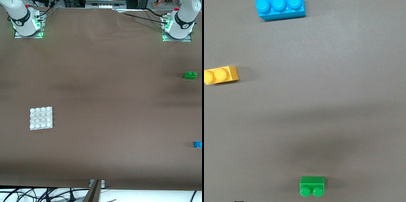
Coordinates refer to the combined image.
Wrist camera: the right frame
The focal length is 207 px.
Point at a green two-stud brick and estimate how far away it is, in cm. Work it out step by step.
Location: (313, 186)
Edges: (299, 186), (324, 186)
Span in the image = 324 − 299 = 25 px
Actual span ≈ 6.3 cm
Distance from the camera = focal length × actual span / span in the image = 207 × 6.3 / 25 = 52.2 cm
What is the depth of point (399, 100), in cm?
48.8
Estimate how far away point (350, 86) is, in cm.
48.1
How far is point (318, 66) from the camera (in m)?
0.47
